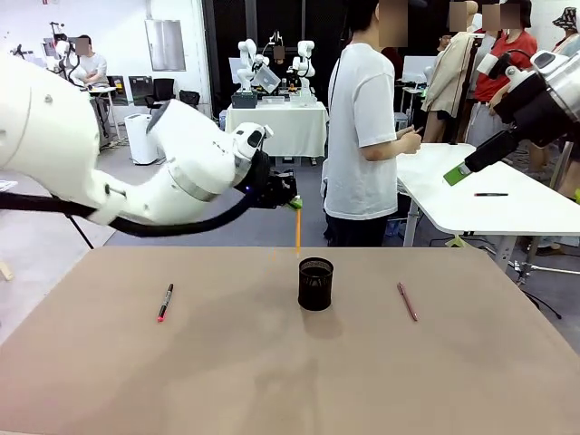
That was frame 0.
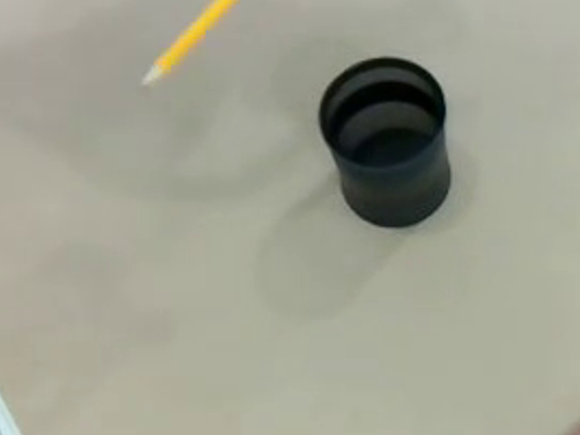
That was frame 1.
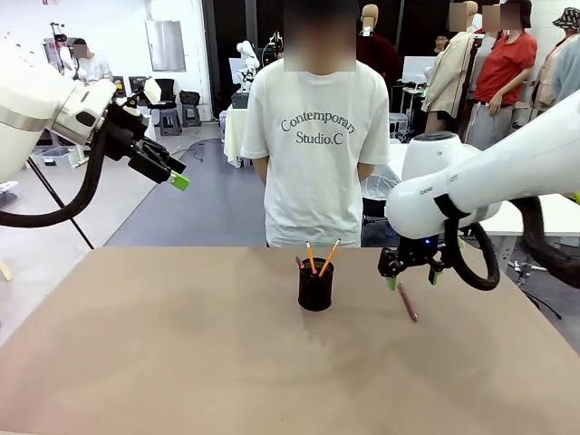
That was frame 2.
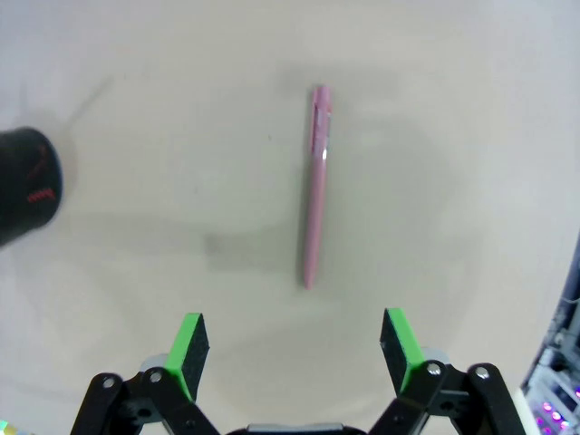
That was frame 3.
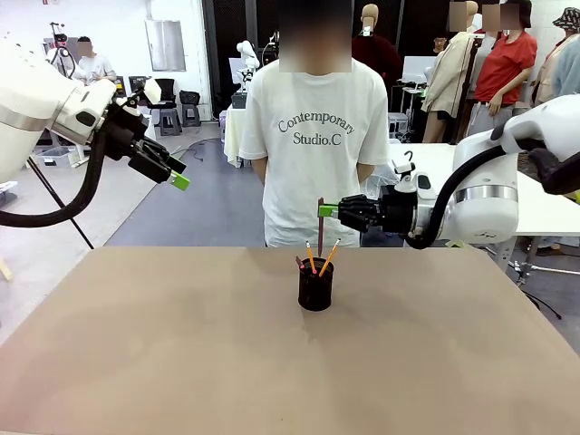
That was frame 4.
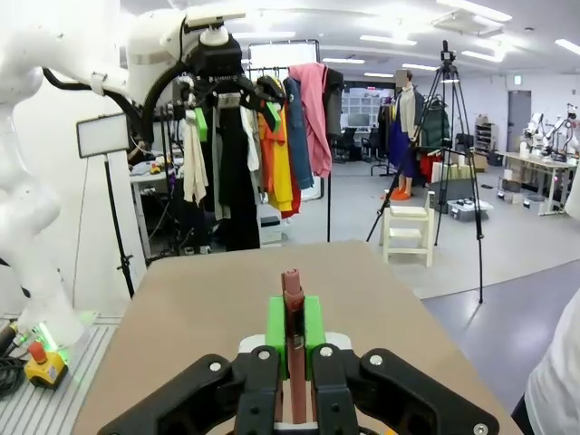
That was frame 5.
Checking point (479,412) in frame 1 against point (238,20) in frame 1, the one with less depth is point (479,412) in frame 1.
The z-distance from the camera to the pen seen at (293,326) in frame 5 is 13.9 centimeters.
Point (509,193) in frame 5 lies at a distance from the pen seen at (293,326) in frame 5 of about 550.0 centimeters.
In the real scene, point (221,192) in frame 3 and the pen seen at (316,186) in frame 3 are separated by 6.4 centimeters, point to point.
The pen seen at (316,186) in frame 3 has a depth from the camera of 21.6 centimeters.
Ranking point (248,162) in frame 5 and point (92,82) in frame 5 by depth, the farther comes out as point (248,162) in frame 5.
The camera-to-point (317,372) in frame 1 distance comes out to 53.9 centimeters.
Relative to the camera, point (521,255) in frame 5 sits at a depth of 269.8 centimeters.
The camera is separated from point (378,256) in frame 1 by 56.1 centimeters.
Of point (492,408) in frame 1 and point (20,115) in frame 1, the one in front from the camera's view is point (492,408) in frame 1.
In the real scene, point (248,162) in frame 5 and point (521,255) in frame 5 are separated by 276.9 centimeters, point to point.
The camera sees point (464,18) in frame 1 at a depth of 62.2 centimeters.
